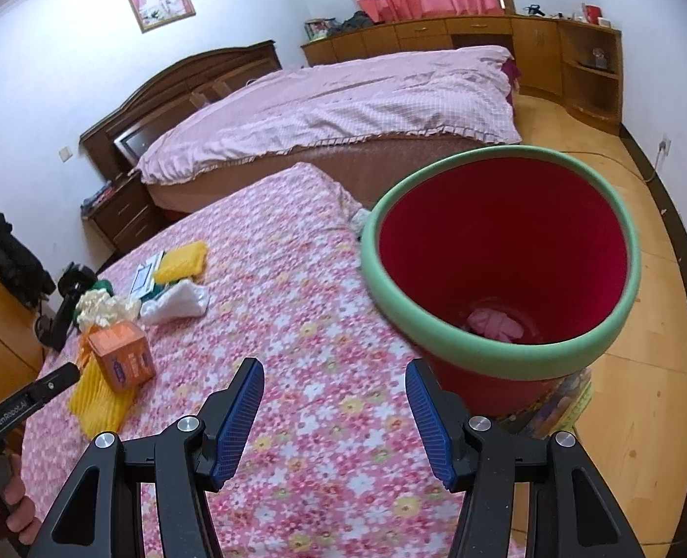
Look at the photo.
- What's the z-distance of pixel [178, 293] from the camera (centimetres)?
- 25.5 centimetres
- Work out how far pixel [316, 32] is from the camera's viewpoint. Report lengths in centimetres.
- 268.9 centimetres
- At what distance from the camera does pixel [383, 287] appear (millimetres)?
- 202 millimetres
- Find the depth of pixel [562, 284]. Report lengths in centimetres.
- 30.4 centimetres
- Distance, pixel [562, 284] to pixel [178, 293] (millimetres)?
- 427 millimetres
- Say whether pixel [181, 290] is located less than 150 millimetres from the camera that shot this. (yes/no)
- no
